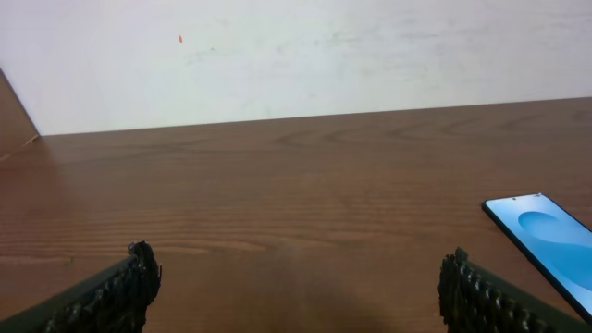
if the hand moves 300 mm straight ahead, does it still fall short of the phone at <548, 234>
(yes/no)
no
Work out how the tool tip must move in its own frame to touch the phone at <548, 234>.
right: 255 mm, down: 123 mm and forward: 172 mm
